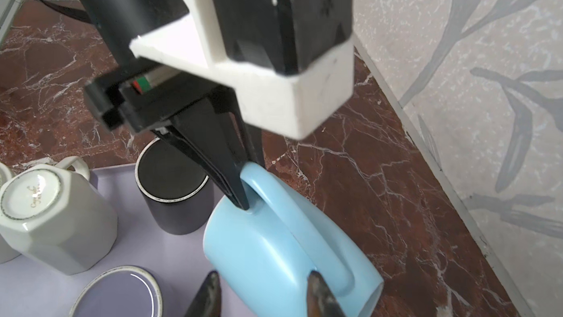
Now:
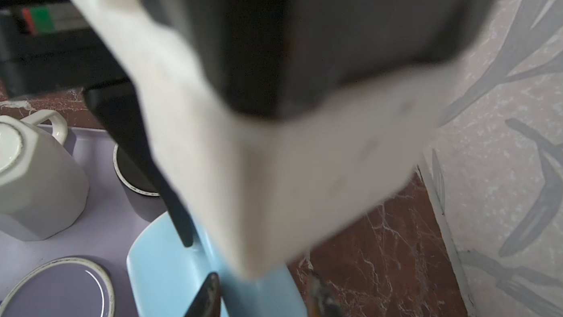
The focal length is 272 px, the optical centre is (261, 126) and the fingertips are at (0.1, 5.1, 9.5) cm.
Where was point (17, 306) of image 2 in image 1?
[82, 314]
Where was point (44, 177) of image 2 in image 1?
[81, 209]
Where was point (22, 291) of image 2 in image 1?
[84, 301]
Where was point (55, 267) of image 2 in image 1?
[106, 277]
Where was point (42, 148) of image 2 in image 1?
[76, 184]
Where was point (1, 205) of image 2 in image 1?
[51, 237]
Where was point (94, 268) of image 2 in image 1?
[138, 271]
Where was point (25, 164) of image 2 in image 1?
[65, 198]
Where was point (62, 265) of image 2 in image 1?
[112, 274]
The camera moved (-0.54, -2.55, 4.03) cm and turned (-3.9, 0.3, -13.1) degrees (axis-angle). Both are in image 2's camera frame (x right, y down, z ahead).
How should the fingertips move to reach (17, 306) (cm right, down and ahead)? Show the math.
Same point in image 1: (82, 314)
Lens distortion: small
Corrected for the turn = (82, 314) rotated by (3.9, -0.3, 13.1) degrees = (52, 245)
Parallax in y = 245 - 306 = -61 px
Pixels from centre = 245 - 126 = 119 px
Depth = (focal length * move down - pixels from centre * move ahead) / parallax = (272 * (-2.55) - 119 * 4.03) / (-61) = (-693.6 - 479.57) / (-61) = -1173.17 / (-61) = 19.2 cm
Right of the camera: about -17.3 cm
Down from the camera: about 11.9 cm
Offset = (right, down, depth) - fingertips = (-17.3, 11.9, 19.2) - (0.1, 5.1, 9.5) = (-17.4, 6.8, 9.7) cm
If I closed now, would that point be between the fingertips? no
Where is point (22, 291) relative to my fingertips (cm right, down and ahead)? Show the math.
Same point in image 1: (84, 301)
Lens distortion: small
Corrected for the turn = (84, 301) rotated by (3.9, -0.3, 13.1) degrees = (56, 234)
Parallax in y = 234 - 291 = -57 px
Pixels from centre = 234 - 126 = 108 px
Depth = (focal length * move down - pixels from centre * move ahead) / parallax = (272 * (-2.55) - 108 * 4.03) / (-57) = (-693.6 - 435.24) / (-57) = -1128.84 / (-57) = 19.8 cm
Right of the camera: about -17.4 cm
Down from the camera: about 11.2 cm
Offset = (right, down, depth) - fingertips = (-17.4, 11.2, 19.8) - (0.1, 5.1, 9.5) = (-17.5, 6.1, 10.3) cm
If I closed now, would that point be between the fingertips? no
